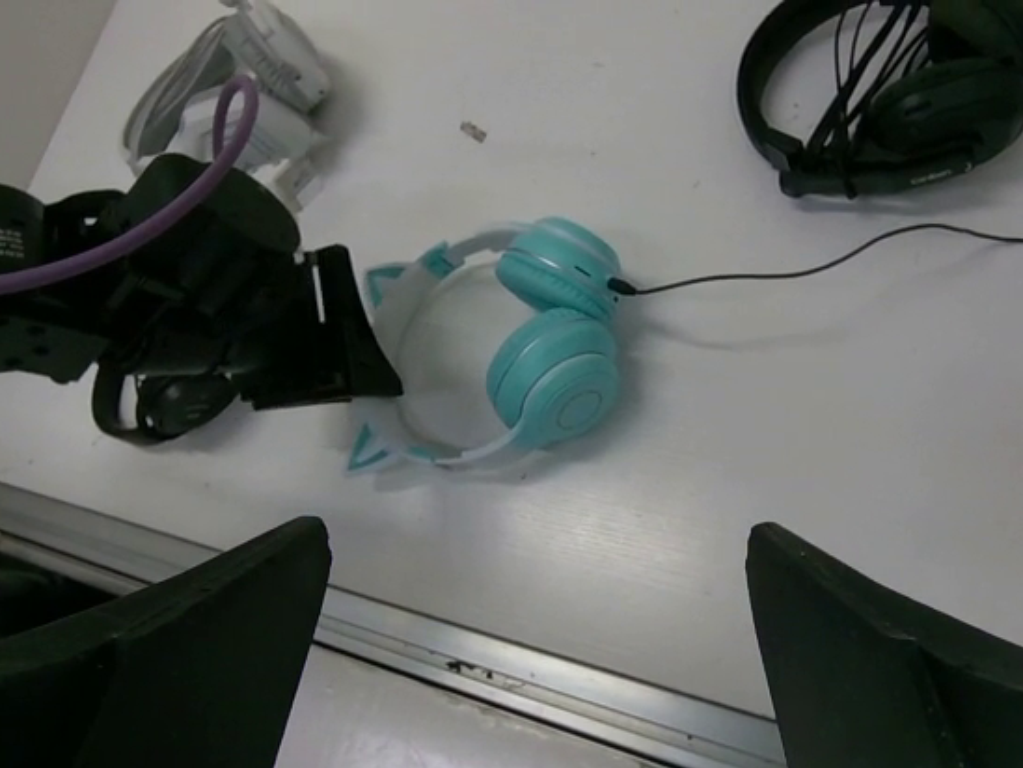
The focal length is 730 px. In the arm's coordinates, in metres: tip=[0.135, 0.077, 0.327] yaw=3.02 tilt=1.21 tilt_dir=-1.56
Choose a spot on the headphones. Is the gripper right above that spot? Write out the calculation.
Headphones: at (938, 122)
Spot straight below the gripper: (737, 629)
Offset right in the image ≈ 0.142 m
Offset up in the image ≈ 0.277 m
Image right, in the arm's axes = (cos(yaw), sin(yaw)) = (cos(3.02), sin(3.02)) = (-0.993, 0.121)
Image up, in the arm's axes = (-sin(yaw), cos(yaw)) = (-0.121, -0.993)
Move = offset right * image right + offset up * image up = 0.142 * (-0.993, 0.121) + 0.277 * (-0.121, -0.993) = (-0.175, -0.258) m
New position = tip + move = (0.135, 0.077) + (-0.175, -0.258) = (-0.040, -0.181) m
Length of the move = sqrt((-0.175)^2 + (-0.258)^2) = 0.312 m
Lined up (within 0.02 m)? 0.312 >= 0.02, so no
